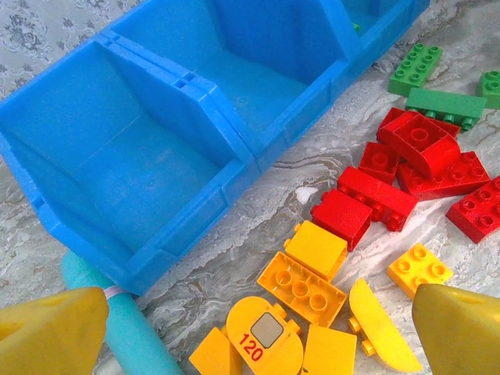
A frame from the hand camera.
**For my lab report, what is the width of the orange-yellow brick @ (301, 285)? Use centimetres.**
My estimate is 3.1 centimetres.

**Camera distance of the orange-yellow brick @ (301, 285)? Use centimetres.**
Its depth is about 24.1 centimetres.

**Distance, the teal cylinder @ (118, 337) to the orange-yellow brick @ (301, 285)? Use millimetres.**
Around 148 millimetres.

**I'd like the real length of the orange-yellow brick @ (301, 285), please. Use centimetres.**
6.4 centimetres or so.

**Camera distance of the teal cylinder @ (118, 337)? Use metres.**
Depth: 0.236 metres.

